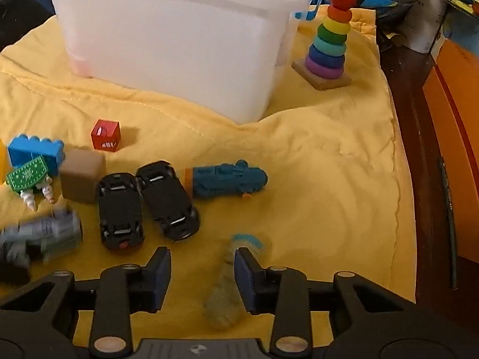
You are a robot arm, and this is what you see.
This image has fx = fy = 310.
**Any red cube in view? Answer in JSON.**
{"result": true}

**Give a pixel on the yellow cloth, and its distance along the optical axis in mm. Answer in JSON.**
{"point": [323, 169], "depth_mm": 251}

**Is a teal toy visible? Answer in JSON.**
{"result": true}

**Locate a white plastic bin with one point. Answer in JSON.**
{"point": [177, 36]}

